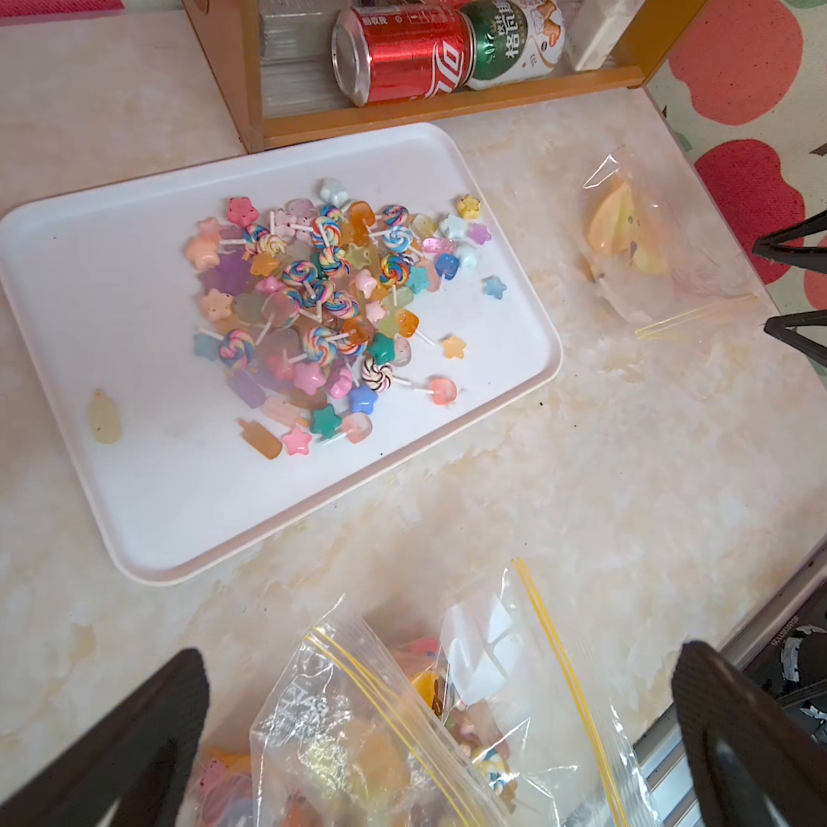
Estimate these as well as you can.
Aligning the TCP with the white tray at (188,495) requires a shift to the left.
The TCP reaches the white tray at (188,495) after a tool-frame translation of 168 mm left, 106 mm down and 194 mm forward.
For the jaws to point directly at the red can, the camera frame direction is up.
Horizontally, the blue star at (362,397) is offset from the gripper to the left.
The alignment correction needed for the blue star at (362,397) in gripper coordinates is 56 mm left and 71 mm down.
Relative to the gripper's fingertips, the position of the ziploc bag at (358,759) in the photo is lower.
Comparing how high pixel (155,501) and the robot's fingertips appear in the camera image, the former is higher.
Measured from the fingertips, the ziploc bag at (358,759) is 181 mm away.
